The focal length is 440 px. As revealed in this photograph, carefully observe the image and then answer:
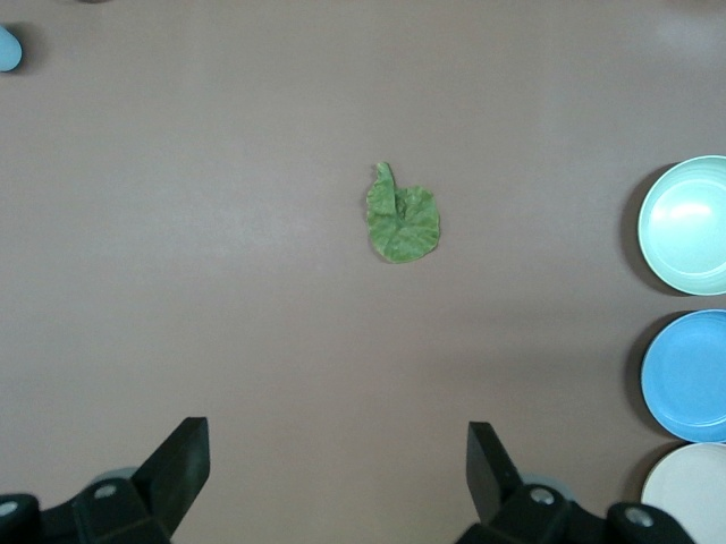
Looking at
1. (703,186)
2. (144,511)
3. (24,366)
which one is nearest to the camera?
(144,511)

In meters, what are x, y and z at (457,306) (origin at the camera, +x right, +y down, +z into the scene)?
(0.137, 0.045, 0.660)

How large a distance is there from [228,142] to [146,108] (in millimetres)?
134

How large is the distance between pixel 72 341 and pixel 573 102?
84.1 cm

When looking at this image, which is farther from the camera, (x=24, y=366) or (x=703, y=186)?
(x=24, y=366)

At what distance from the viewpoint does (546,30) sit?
63.6 centimetres

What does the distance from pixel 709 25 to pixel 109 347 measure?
1.01 m

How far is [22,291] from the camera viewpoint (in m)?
0.67

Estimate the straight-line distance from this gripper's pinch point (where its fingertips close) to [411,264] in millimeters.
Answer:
506

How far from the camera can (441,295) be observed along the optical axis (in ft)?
2.16

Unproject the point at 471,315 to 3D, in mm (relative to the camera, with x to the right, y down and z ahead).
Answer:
(157, 58, 660)

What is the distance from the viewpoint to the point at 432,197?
0.65m

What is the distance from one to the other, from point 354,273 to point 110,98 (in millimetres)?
453

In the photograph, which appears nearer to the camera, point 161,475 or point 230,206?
point 161,475

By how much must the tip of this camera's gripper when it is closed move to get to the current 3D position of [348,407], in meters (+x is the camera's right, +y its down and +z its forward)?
(-0.017, 0.137, 0.507)

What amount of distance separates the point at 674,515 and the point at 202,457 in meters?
0.79

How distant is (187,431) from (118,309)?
2.048 ft

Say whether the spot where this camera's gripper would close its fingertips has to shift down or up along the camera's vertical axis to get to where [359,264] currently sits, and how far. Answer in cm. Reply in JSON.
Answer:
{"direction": "up", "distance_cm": 8.1}

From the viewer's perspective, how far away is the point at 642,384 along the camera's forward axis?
0.64 metres

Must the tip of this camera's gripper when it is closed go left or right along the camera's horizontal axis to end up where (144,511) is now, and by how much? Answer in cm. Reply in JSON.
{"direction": "left", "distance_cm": 4.3}

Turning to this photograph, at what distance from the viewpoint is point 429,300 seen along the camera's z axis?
660 millimetres

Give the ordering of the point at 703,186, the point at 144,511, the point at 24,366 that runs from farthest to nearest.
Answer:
the point at 24,366 > the point at 703,186 > the point at 144,511

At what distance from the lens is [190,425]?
143 mm

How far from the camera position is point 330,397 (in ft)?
2.20

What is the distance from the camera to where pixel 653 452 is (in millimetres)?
664

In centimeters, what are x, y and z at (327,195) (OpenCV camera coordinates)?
(-5.9, -12.1, 65.6)
